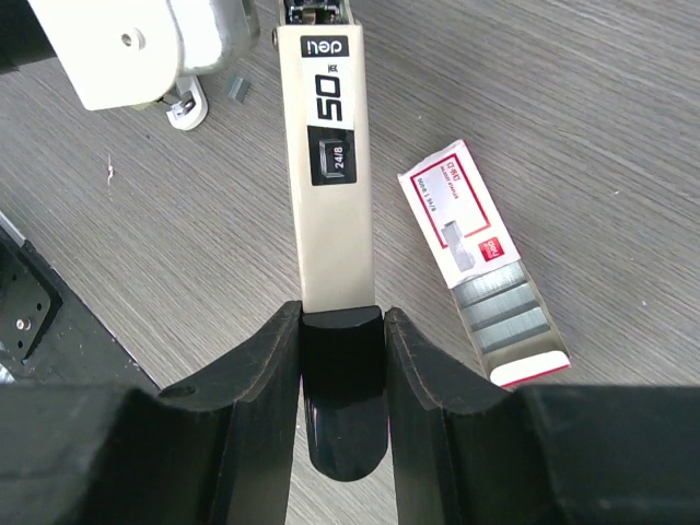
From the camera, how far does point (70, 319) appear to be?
344mm

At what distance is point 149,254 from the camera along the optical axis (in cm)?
31.3

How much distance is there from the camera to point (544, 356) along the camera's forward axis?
0.207 m

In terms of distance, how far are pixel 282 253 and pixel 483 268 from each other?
4.86 inches

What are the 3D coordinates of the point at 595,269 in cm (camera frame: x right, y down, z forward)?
(11.8, 0.4, 20.5)

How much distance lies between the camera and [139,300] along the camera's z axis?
1.039ft

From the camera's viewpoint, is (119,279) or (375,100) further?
(119,279)

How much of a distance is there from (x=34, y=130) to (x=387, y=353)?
15.44 inches

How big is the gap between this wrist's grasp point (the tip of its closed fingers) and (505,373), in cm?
10.7

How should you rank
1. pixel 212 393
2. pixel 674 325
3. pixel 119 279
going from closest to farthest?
pixel 212 393 < pixel 674 325 < pixel 119 279

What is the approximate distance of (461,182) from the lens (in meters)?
0.217

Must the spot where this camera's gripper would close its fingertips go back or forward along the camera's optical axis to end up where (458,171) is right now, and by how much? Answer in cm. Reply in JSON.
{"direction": "forward", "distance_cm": 6.9}

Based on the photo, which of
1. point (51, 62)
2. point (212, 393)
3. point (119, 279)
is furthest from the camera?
point (51, 62)

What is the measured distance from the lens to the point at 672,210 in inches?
7.62

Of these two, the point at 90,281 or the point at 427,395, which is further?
the point at 90,281

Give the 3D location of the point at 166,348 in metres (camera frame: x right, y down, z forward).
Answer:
(-0.133, 0.062, 0.306)

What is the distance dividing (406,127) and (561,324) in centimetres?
13.3

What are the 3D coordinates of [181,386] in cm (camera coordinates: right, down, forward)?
(-3.0, 2.2, 7.6)

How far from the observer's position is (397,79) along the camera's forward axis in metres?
0.242

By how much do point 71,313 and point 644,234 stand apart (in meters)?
0.396

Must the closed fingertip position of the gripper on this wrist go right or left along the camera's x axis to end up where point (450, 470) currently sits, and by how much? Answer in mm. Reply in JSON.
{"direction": "right", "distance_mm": 17}

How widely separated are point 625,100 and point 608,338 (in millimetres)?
113

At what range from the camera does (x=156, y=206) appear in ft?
1.018

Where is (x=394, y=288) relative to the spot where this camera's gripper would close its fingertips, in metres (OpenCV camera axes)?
(0.027, -0.003, 0.094)

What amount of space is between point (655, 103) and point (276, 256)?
21.5cm

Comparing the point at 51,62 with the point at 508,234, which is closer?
the point at 508,234

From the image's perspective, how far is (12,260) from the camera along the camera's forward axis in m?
0.359
